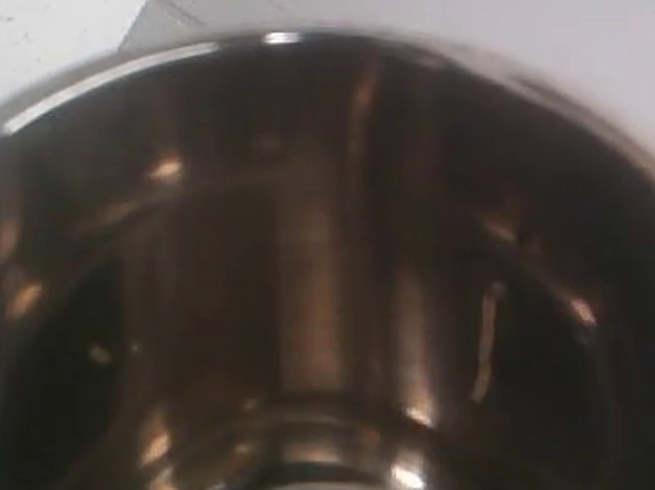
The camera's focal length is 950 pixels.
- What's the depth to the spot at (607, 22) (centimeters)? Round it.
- 78 cm
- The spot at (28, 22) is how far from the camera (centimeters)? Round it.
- 39 cm
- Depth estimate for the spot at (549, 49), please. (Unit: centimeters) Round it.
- 80 cm
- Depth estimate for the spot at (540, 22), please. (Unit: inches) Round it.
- 31 in
